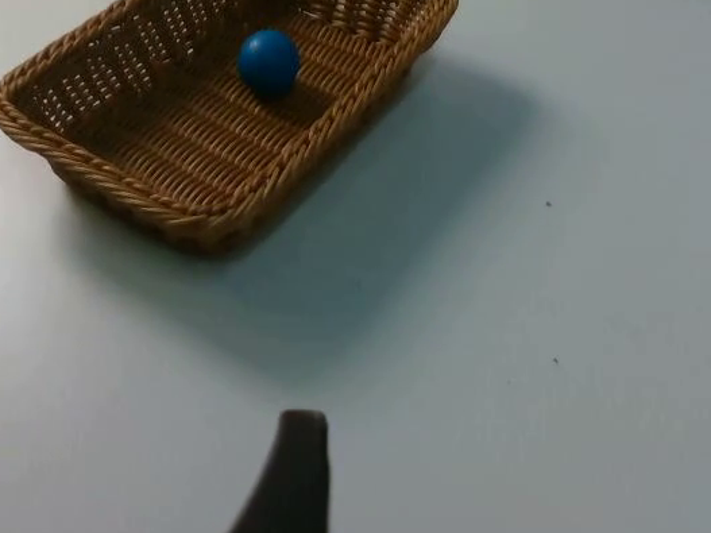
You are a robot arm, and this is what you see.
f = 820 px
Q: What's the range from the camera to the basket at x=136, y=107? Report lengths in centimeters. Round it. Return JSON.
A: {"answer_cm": 58}
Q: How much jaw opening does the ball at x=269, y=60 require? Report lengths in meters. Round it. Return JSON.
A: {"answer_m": 0.04}
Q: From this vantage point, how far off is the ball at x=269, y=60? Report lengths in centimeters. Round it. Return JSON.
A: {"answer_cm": 56}
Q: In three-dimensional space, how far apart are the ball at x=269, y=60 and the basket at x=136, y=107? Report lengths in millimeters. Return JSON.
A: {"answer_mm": 100}
